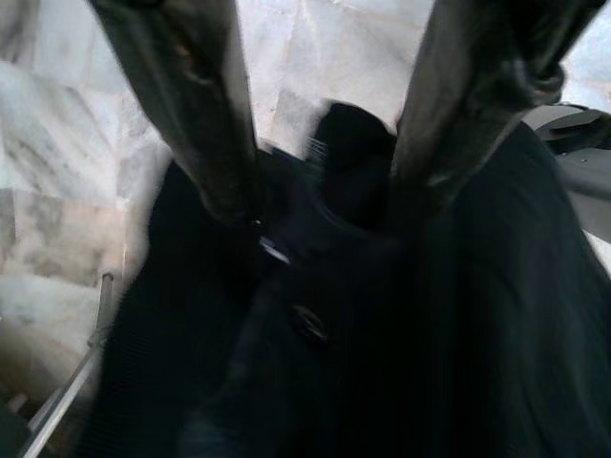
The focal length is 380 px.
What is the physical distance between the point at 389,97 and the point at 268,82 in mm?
246

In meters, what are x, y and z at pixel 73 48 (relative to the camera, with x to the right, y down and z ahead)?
(-0.508, -0.415, 0.827)

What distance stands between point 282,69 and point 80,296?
37.50 inches

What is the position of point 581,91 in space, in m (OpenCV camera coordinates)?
(0.501, -0.265, 0.685)

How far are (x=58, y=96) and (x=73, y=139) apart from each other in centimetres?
10.0

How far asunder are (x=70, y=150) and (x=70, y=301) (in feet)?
1.757

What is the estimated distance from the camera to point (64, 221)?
41.55 inches

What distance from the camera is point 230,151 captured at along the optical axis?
6.7 cm

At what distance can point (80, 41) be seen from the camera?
2.685ft

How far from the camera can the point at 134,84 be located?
61 millimetres

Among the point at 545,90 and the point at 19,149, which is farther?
the point at 19,149

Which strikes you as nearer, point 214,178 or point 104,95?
point 214,178

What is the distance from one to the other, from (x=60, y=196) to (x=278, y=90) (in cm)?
67.4

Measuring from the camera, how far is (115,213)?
1.011 metres

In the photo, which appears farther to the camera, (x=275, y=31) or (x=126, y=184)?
(x=126, y=184)

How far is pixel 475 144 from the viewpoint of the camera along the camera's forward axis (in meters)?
0.066

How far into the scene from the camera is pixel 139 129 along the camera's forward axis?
0.884 meters

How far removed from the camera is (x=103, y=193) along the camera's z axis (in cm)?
98.7

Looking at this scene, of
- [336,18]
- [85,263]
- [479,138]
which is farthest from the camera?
[85,263]

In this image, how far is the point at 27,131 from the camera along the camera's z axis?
3.077ft

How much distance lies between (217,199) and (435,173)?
4.7 cm

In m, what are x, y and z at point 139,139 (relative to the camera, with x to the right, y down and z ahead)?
(-0.392, -0.230, 0.896)

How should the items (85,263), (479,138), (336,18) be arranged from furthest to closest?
(85,263)
(336,18)
(479,138)
